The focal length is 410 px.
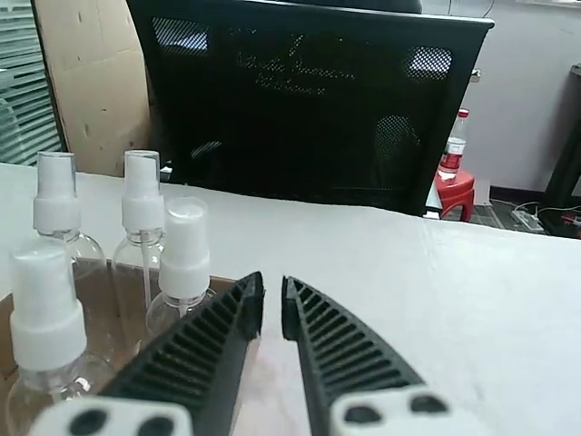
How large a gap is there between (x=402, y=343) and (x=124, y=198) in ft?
0.70

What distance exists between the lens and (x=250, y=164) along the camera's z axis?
663mm

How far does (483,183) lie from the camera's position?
7.010 ft

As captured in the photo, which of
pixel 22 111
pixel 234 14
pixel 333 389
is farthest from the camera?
pixel 22 111

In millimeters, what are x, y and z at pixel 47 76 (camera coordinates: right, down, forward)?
(-589, -338, 1026)

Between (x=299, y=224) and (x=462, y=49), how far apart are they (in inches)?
12.51

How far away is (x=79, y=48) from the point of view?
1.05 metres

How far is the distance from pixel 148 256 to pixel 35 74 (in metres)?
1.00

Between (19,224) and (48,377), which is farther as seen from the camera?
(19,224)

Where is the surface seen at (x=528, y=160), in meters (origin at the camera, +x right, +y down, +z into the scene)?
(1.197, -0.260, 2.039)

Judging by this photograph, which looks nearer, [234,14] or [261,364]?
[261,364]

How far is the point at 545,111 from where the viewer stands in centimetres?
191.5

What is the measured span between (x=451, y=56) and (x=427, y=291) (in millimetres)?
336

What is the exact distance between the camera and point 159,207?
0.23 metres

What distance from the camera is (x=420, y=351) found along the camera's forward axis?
11.57 inches

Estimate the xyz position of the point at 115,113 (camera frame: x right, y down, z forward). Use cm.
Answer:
(-50.6, -29.9, 123.6)

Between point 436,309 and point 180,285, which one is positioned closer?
point 180,285

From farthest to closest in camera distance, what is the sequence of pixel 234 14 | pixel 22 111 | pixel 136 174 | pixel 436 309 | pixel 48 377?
pixel 22 111 → pixel 234 14 → pixel 436 309 → pixel 136 174 → pixel 48 377

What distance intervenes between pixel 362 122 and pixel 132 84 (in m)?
0.95

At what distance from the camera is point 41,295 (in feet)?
0.45

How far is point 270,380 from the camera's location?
27.3 centimetres

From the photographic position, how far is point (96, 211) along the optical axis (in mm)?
434

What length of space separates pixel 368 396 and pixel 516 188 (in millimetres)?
2358
